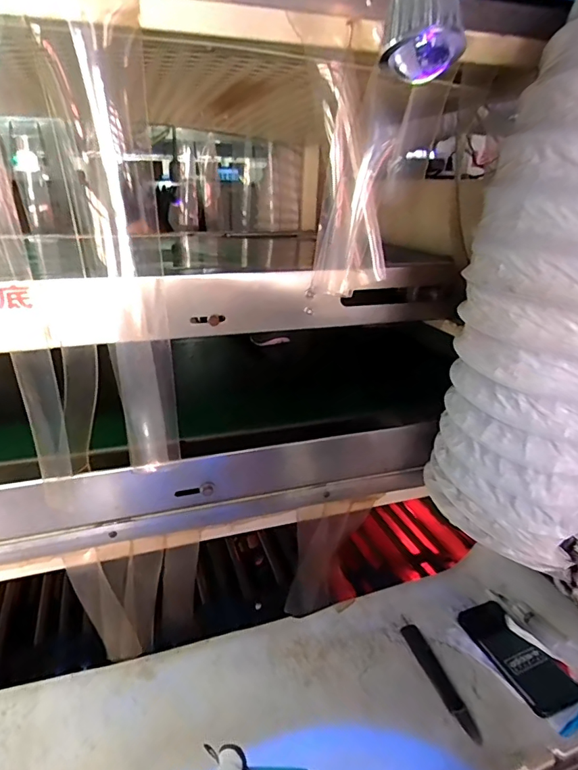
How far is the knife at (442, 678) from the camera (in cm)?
68.0
